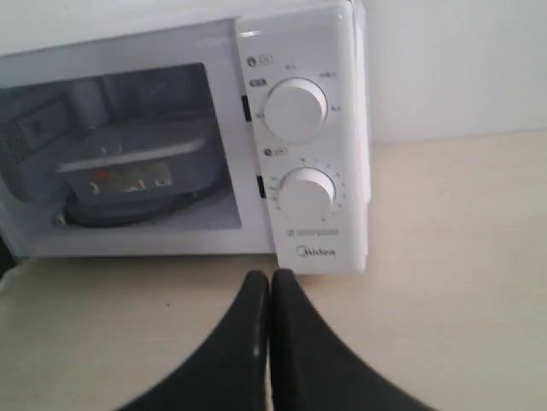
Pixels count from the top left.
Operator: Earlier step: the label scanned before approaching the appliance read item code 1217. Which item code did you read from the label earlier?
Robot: Item code 1217.
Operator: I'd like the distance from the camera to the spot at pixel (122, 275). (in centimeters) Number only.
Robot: 48
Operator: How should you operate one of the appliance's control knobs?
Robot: Grip it gently around its rim and turn it slowly without pulling it outward.
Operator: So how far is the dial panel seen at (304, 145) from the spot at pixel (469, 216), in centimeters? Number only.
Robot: 25
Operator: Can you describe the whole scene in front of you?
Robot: A white Midea microwave sits on a pale, light-coloured surface against a white wall. A container is visible inside it on the left, and its controls are on the right. Your dark gripper reaches in from the bottom of the view.
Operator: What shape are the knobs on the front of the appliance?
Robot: Round.
